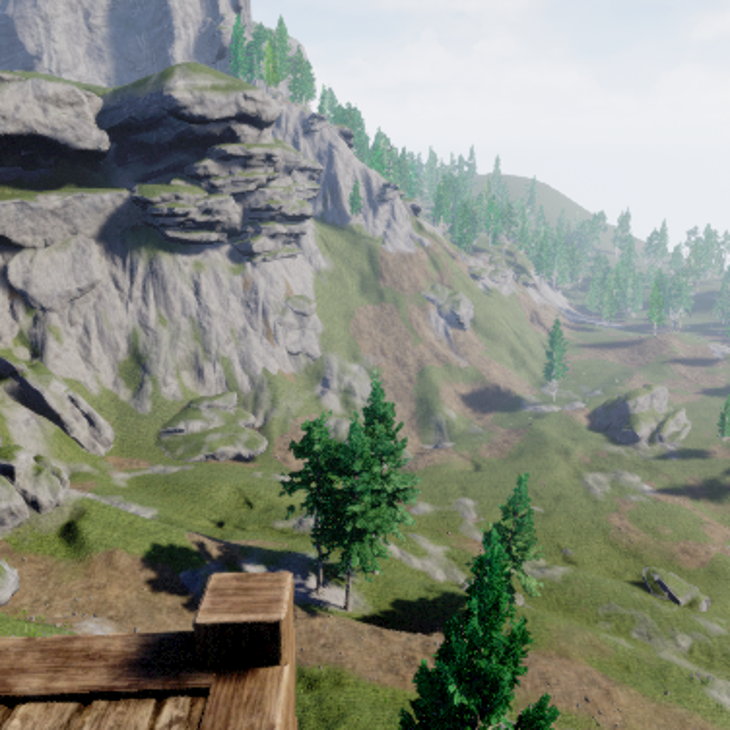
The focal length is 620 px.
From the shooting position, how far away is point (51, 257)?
7298 centimetres

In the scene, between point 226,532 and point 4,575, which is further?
point 226,532

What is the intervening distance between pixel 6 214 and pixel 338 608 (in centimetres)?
5612

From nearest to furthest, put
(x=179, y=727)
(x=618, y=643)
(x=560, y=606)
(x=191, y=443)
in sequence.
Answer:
(x=179, y=727)
(x=618, y=643)
(x=560, y=606)
(x=191, y=443)

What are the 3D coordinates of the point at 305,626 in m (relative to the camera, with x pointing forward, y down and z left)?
(39.88, 15.25, 3.35)

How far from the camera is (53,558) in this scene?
132 ft

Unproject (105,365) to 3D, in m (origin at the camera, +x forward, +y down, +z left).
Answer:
(74.80, -0.45, 29.75)

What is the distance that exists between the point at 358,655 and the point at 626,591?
81.8ft

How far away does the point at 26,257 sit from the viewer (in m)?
72.0

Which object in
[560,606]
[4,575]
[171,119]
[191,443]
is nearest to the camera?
[4,575]

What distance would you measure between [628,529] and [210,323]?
5398 cm

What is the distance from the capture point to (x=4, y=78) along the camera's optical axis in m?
72.7

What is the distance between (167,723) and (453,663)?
40.1 ft

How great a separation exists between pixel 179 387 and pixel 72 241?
21303mm

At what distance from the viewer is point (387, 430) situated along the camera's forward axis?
44988 mm

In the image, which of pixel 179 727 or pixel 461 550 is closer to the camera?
pixel 179 727

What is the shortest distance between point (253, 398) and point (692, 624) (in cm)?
5266

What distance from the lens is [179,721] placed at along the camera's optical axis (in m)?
2.32

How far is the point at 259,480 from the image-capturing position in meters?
66.3

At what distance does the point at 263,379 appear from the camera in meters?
81.6

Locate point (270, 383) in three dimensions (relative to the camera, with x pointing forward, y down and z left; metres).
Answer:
(81.64, 1.81, 11.80)

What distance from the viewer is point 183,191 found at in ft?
258

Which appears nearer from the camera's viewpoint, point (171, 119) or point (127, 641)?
point (127, 641)
